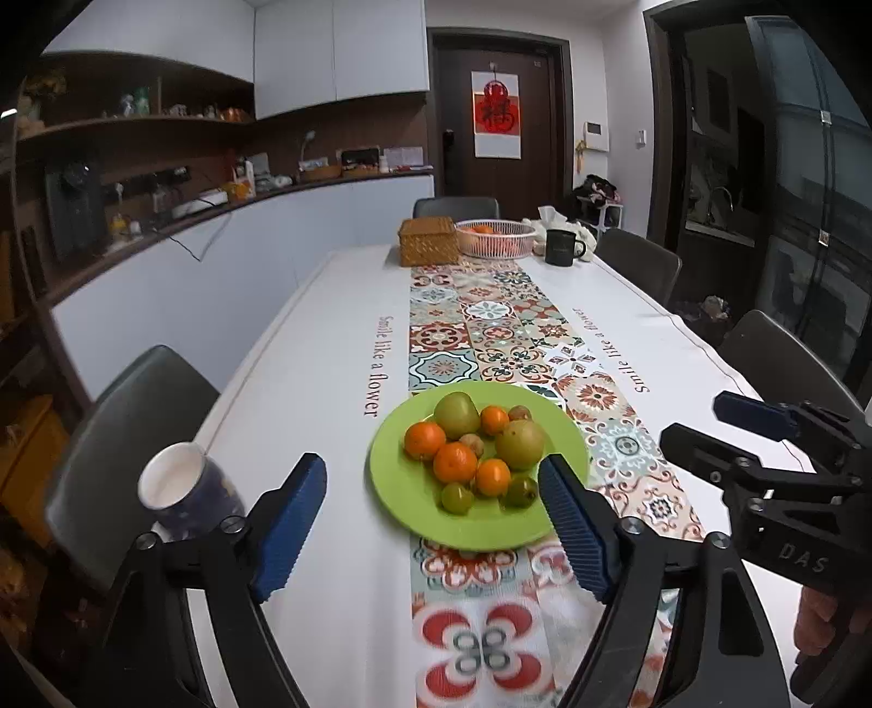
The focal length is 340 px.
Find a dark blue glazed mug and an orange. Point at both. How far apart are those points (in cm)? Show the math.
Dark blue glazed mug: at (183, 485), depth: about 21.9 cm
Orange: at (455, 461), depth: about 28.9 cm
Offset across the image: about 23.7 cm
Depth offset = 28.9 - 21.9 = 7.0 cm
Distance = sqrt(offset across the image^2 + depth offset^2) = sqrt(23.7^2 + 7.0^2) = 24.7 cm
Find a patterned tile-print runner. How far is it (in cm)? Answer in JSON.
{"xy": [504, 625], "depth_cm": 19.5}
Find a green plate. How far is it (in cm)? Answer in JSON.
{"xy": [407, 488], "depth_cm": 29.6}
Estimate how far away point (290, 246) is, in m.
1.781
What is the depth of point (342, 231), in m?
1.794
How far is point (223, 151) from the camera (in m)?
1.466
